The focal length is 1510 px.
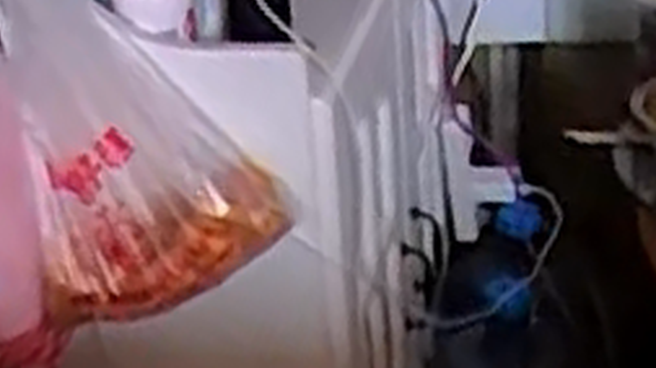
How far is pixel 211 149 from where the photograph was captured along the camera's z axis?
126.4 cm

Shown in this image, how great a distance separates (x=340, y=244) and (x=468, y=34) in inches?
27.89

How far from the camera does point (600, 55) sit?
6.560 ft

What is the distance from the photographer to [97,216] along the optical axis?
1258mm

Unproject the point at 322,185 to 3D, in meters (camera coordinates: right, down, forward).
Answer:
(-0.005, 0.001, 1.339)

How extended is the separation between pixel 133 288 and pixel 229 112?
193 mm

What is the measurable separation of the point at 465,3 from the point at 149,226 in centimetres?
86.1

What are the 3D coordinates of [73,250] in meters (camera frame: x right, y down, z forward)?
(-0.212, 0.055, 1.264)

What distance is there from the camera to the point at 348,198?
4.389 ft

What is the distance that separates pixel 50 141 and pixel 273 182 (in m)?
0.188

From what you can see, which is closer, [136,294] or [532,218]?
[136,294]

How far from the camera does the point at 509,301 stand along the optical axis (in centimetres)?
189.2

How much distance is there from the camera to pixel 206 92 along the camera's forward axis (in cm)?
134.0

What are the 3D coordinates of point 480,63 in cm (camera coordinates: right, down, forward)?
(22.0, -17.3, 217.9)

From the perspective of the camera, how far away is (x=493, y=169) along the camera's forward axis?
6.454 ft

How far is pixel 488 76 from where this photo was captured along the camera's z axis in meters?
2.132

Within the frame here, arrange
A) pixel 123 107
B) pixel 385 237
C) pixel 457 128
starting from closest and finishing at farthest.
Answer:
pixel 123 107, pixel 385 237, pixel 457 128

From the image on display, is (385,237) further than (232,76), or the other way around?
(385,237)

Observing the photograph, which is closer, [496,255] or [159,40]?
[159,40]

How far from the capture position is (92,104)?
1.252m

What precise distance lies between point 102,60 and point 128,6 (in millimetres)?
181

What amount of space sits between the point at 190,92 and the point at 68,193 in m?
0.152

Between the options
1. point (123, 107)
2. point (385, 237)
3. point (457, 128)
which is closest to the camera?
point (123, 107)
